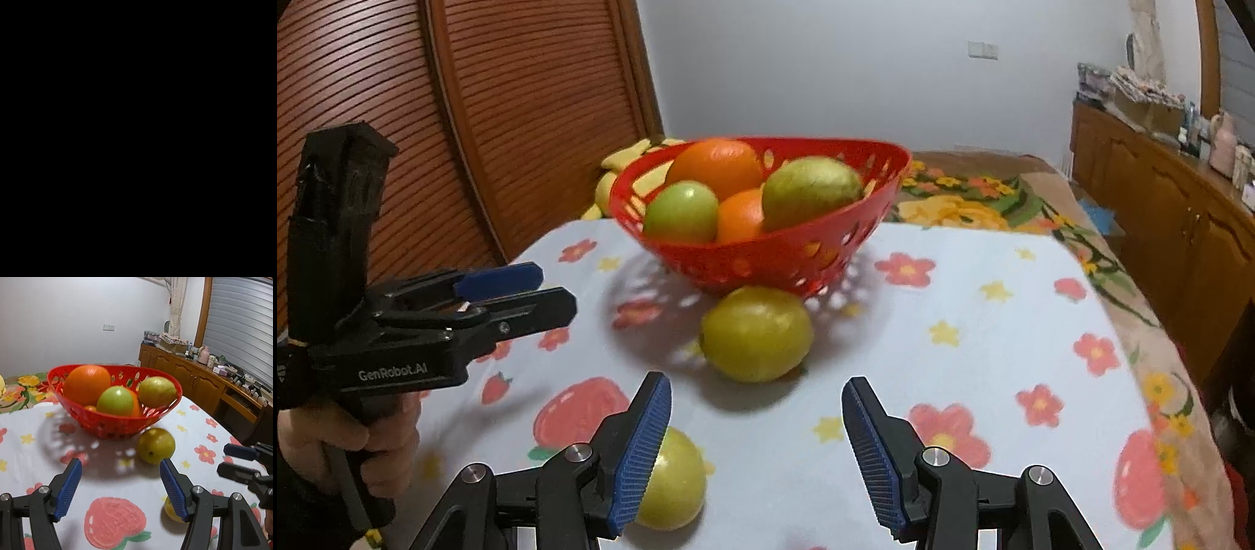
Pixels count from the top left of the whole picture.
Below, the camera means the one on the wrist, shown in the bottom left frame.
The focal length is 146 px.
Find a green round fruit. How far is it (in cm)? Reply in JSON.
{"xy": [116, 400], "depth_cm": 18.2}
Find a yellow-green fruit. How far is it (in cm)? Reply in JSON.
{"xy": [157, 391], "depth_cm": 22.0}
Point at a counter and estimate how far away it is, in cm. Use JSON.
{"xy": [11, 455], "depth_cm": 19.2}
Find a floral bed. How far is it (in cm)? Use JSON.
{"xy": [28, 386], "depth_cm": 94.3}
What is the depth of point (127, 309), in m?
1.67
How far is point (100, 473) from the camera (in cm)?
20.5
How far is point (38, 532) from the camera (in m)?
0.04
